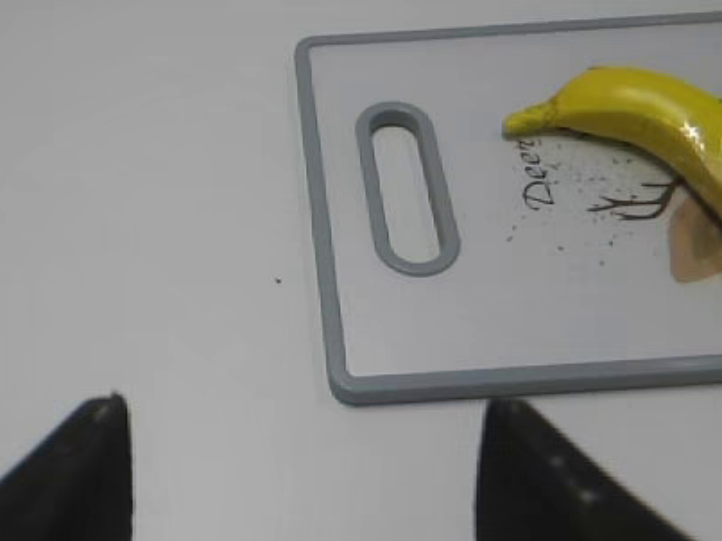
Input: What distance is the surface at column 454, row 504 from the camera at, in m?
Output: 0.349 m
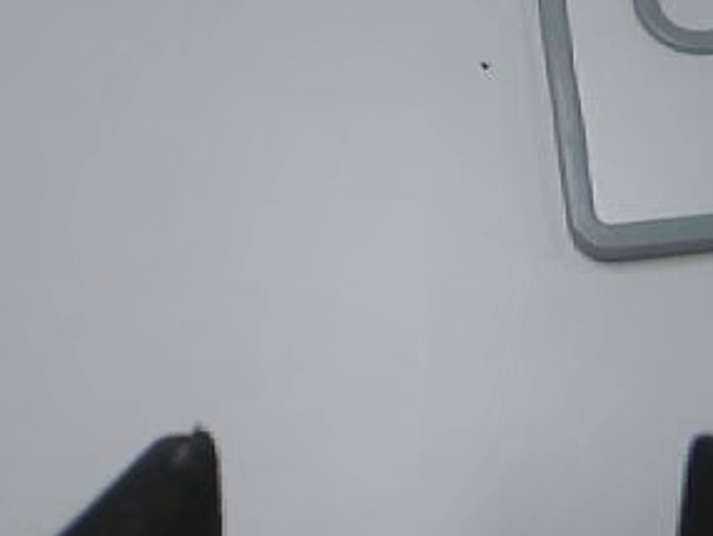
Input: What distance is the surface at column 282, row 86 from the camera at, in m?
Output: 0.376 m
